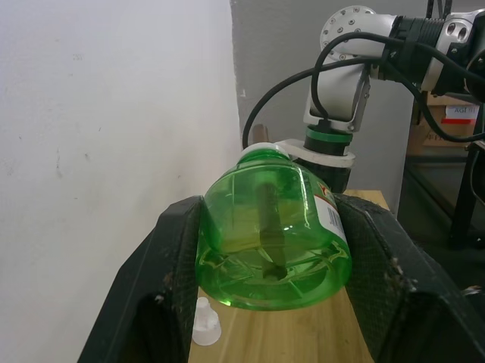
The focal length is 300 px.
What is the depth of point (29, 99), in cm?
19.7
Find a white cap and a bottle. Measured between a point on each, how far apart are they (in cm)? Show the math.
White cap: at (261, 145), depth: about 12.0 cm
Bottle: at (273, 252), depth: about 7.9 cm
Gap in the image plane: about 3.3 cm
Depth gap = 12.0 - 7.9 = 4.1 cm
Total distance = sqrt(gap in the image plane^2 + depth gap^2) = sqrt(3.3^2 + 4.1^2) = 5.3 cm
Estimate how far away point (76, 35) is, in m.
0.23
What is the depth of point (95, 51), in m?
0.26
